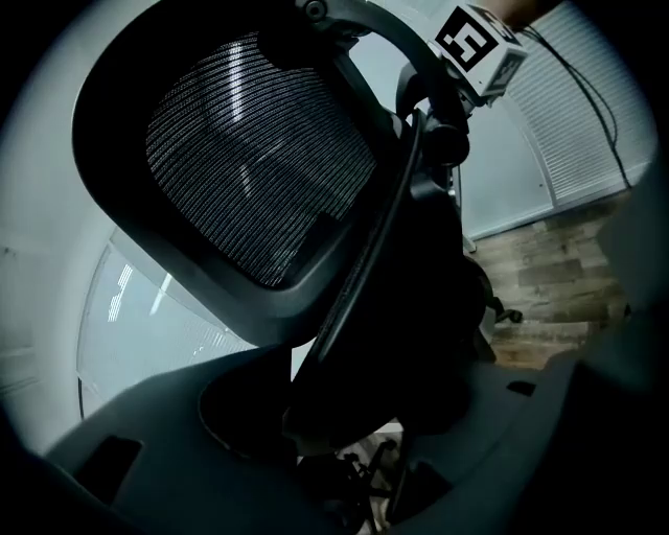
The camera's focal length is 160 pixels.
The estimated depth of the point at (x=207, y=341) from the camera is thirty inches.
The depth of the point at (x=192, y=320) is thirty inches.
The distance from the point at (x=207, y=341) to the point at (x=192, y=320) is six inches.
